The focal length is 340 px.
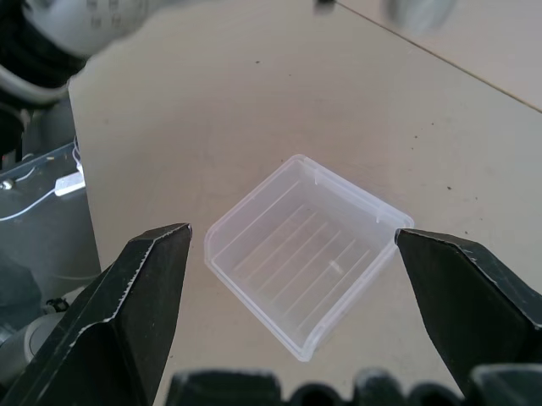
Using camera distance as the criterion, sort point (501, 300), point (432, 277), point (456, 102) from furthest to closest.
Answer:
point (456, 102) > point (432, 277) > point (501, 300)

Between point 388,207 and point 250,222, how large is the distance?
0.099m

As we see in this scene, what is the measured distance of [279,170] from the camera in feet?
0.816

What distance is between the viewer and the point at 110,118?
1.318 ft

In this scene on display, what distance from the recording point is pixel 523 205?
244 millimetres

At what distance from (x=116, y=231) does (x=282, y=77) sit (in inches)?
9.70

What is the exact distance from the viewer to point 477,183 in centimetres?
26.1

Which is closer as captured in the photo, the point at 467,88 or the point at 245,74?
the point at 467,88

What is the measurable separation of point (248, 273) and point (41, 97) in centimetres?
20.6

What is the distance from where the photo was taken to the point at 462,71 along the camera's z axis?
13.30 inches

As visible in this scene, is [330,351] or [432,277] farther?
[330,351]

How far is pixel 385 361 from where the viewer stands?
20.2 cm

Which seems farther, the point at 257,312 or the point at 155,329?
the point at 257,312

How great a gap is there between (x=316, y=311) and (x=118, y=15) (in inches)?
9.35

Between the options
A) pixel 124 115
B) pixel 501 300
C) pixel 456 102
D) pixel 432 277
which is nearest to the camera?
pixel 501 300

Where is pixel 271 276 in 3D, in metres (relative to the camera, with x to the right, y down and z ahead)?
(0.002, 0.053, 0.248)

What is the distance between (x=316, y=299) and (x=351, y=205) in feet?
0.244

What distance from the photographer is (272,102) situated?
36.4 centimetres

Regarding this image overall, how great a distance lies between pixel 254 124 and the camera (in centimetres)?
35.0

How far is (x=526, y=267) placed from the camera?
218 millimetres

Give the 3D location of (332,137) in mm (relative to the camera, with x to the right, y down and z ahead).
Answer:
(60, -64, 318)

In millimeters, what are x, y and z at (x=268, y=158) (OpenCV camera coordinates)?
(-1, -44, 319)

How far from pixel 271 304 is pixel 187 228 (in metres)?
0.152
